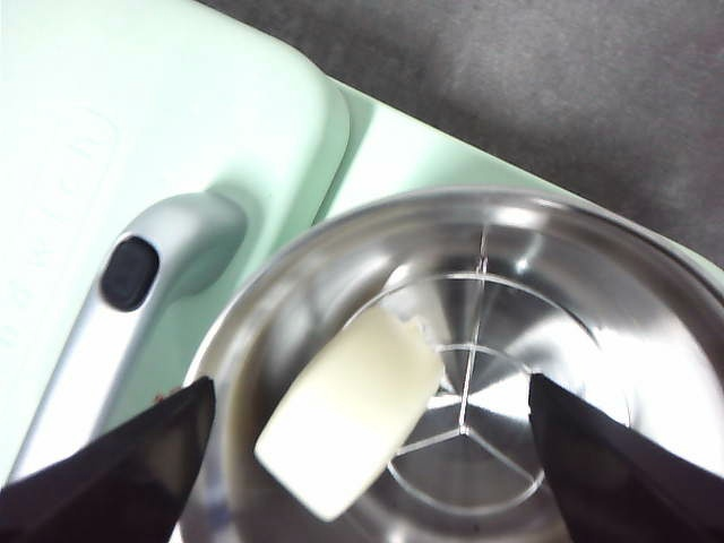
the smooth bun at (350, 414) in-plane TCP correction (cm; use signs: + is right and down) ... (-0.7, 1.5)
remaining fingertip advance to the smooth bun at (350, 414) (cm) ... 1.2
